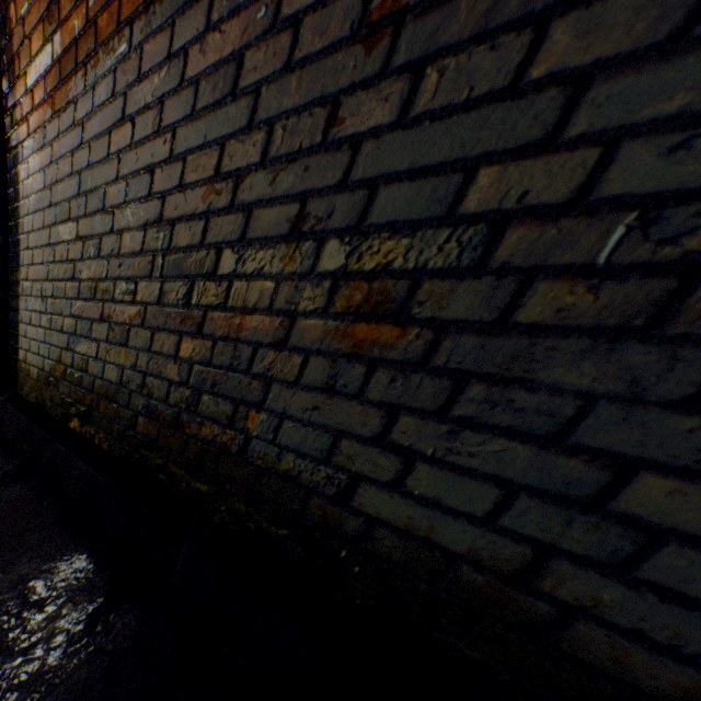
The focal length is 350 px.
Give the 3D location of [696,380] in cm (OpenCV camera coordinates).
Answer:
(41, 4, 42)

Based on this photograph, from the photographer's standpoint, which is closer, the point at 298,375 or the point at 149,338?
the point at 298,375

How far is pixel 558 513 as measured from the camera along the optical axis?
52cm

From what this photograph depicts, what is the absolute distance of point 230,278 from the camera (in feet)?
2.99

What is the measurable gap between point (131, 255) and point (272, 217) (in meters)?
0.71

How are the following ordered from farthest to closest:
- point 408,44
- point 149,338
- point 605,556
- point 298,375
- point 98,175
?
1. point 98,175
2. point 149,338
3. point 298,375
4. point 408,44
5. point 605,556

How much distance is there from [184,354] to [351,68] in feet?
2.82

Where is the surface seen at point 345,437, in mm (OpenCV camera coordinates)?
(-10, 185, 746)

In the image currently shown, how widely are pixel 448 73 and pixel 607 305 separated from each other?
419 millimetres

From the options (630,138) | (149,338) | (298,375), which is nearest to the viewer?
(630,138)

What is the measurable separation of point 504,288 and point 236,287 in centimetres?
65

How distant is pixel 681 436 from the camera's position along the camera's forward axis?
1.42ft

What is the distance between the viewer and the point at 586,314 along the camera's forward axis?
1.56 feet

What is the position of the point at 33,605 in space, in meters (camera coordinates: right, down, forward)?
(-1.00, 0.80, 1.10)

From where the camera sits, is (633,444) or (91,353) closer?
(633,444)

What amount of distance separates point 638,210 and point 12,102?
2587 mm

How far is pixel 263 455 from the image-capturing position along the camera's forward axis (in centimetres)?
91

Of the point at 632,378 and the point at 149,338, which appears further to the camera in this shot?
the point at 149,338

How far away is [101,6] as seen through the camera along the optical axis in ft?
3.62

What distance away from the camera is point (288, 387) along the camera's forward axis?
0.83 metres

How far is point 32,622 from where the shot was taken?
105cm

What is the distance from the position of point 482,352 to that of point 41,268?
7.31 ft

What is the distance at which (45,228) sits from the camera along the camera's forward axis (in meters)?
1.69
